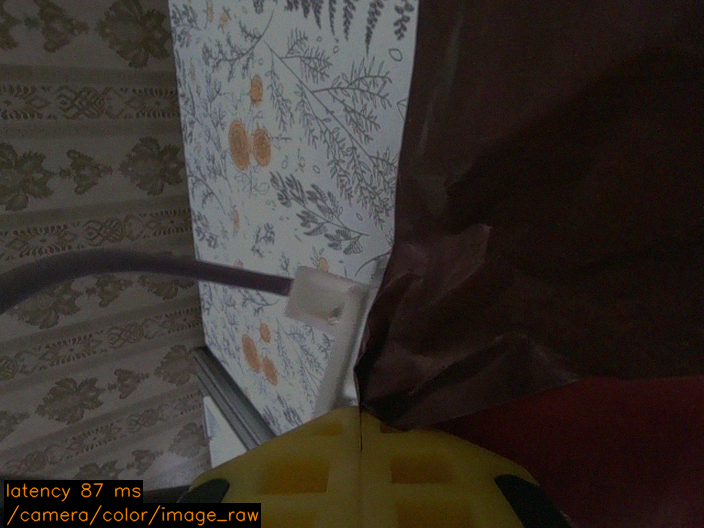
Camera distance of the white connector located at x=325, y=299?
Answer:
about 14.9 centimetres
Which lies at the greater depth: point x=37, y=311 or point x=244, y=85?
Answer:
point x=37, y=311
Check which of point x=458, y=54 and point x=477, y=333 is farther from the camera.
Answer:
point x=458, y=54
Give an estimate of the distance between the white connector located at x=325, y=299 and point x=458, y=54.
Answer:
about 10.5 centimetres
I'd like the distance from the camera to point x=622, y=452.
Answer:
about 9.4 centimetres
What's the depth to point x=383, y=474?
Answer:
about 6.4 centimetres
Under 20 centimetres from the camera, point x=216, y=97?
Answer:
no
